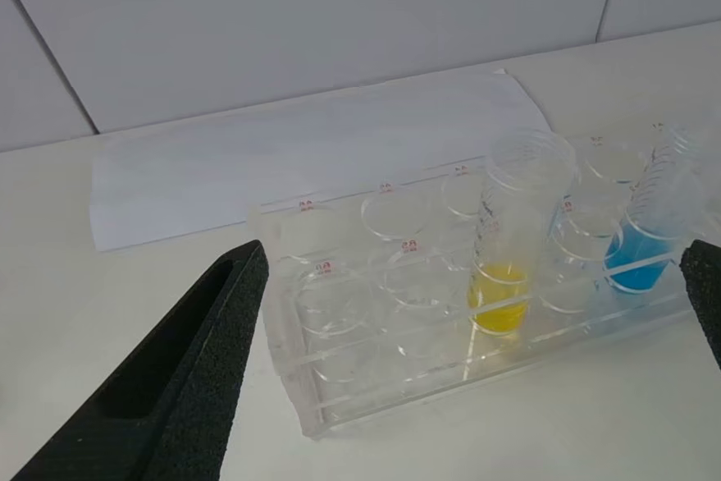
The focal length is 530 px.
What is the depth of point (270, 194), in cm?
33.4
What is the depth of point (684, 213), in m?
0.220
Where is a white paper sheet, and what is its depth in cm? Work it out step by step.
Pixel: (180, 177)
Edge pixels: (91, 198), (534, 103)
Size in the image = √((534 - 91)² + (198 - 103)²) = 453 px
Actual size ≈ 30.3 cm
Depth = focal length · actual size / size in the image = 530 · 30.3 / 453 = 35.5 cm
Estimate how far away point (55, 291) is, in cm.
29.1
